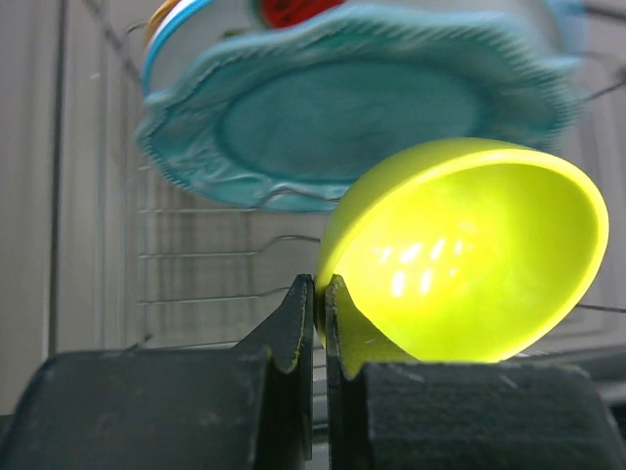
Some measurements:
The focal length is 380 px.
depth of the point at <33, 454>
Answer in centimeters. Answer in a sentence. The depth of the point at <33, 454> is 2.9 cm.
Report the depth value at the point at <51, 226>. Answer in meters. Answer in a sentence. The depth of the point at <51, 226> is 0.251 m.
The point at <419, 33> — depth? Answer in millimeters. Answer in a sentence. The point at <419, 33> sits 111 mm from the camera.
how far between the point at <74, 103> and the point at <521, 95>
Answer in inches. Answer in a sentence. The segment joining the point at <74, 103> and the point at <521, 95> has a length of 11.0 in.
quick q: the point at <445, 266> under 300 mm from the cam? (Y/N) Y
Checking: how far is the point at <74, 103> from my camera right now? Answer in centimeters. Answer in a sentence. The point at <74, 103> has a depth from the camera of 26.6 cm.
